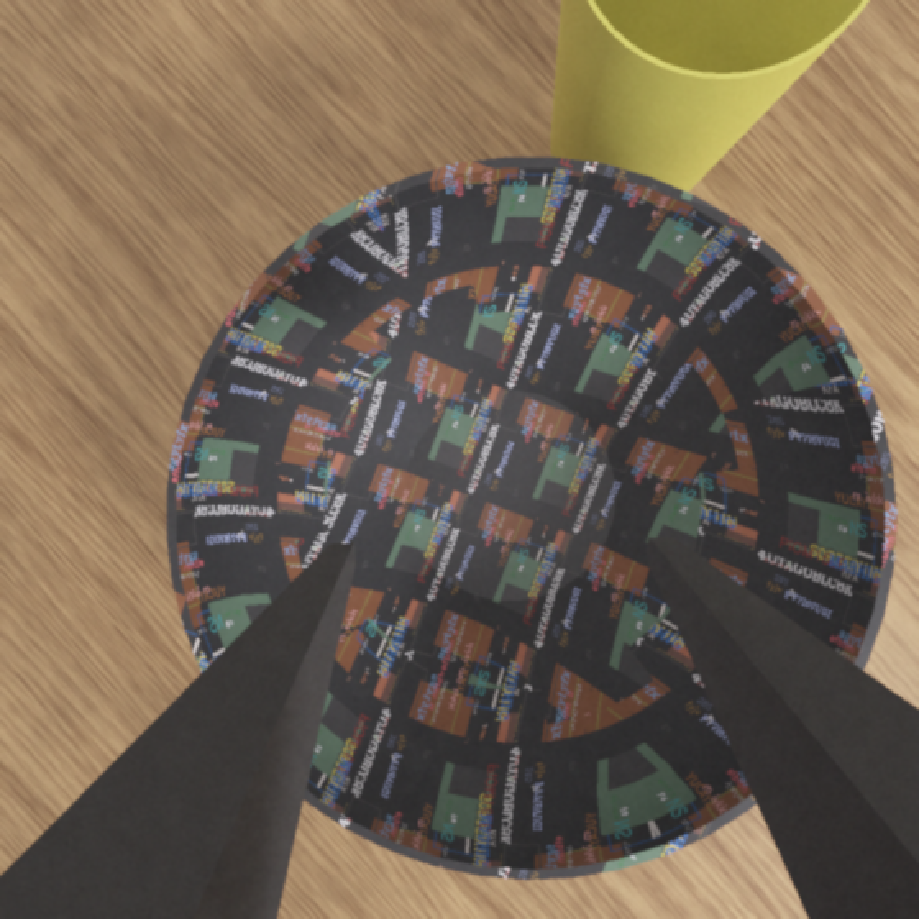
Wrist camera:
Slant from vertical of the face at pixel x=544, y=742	33°
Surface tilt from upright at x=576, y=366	49°
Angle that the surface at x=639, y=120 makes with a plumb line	3°
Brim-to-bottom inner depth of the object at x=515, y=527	9.3 cm
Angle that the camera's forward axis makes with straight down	4°
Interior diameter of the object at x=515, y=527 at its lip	22.7 cm
